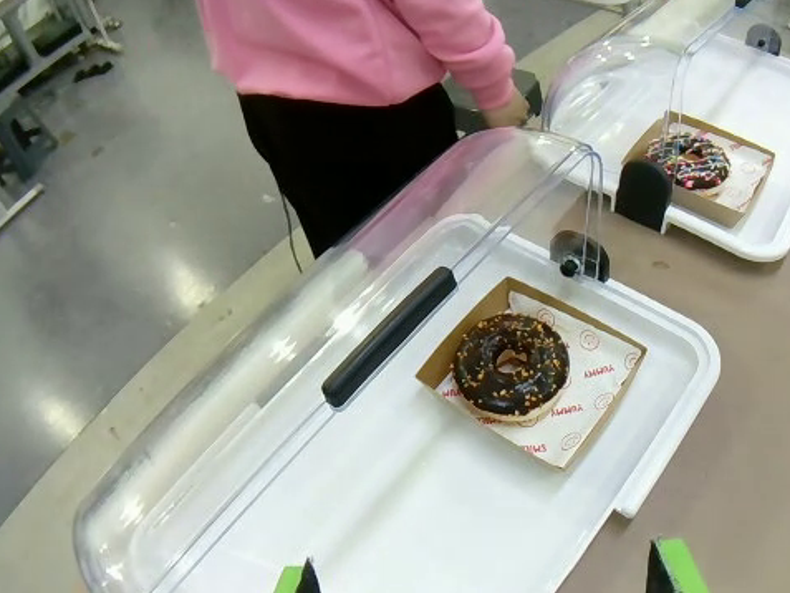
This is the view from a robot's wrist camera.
Query: What's the depth of the chocolate donut @ (514, 342) in this frame? (in m) Return JSON.
Result: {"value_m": 0.489}
Query: gripper aperture needed for the chocolate donut @ (514, 342)? (in m) Return JSON.
Result: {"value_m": 0.089}
Query: distance from the brown paper box @ (688, 199) to the chocolate donut @ (514, 342)? (in m) Return JSON.
Result: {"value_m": 0.254}
